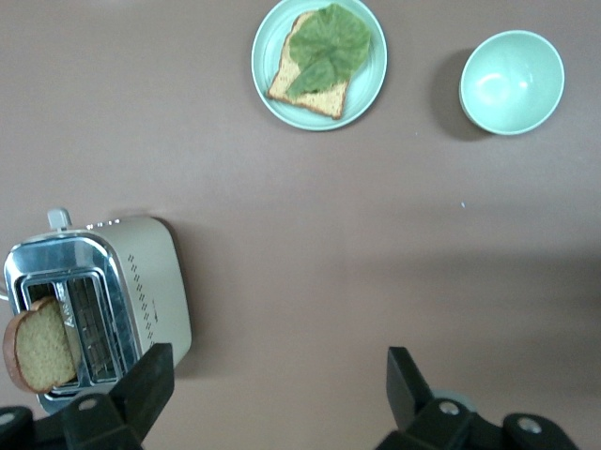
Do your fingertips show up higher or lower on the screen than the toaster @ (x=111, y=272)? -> lower
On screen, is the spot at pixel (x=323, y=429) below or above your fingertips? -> below
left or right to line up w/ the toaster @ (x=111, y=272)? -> left
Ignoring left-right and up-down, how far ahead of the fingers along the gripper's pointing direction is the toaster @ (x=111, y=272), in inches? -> ~11in
